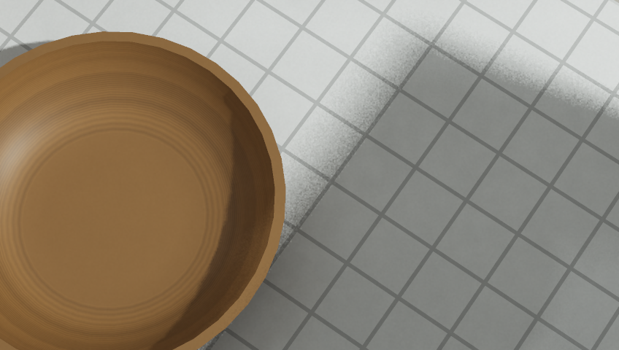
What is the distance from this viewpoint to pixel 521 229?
39.9cm

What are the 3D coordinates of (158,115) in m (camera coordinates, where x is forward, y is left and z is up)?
(0.405, 0.044, 0.017)

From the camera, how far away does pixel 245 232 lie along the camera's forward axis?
388mm

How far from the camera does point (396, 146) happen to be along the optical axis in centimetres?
40.8

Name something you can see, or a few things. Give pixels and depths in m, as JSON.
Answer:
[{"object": "bowl", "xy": [131, 196], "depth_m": 0.399}]

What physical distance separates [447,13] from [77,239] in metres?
0.13

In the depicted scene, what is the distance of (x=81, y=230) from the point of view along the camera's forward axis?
396mm

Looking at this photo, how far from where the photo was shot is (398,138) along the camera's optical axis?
0.41m

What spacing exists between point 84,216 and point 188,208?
30mm

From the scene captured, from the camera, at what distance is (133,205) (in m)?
0.40

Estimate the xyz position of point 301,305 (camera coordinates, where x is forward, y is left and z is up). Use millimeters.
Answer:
(393, 2, -37)

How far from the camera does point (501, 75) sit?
16.33 inches

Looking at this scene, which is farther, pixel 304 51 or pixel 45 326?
pixel 304 51

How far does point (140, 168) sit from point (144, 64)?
0.03 metres

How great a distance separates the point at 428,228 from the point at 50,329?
0.365 feet

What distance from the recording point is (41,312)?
386 millimetres
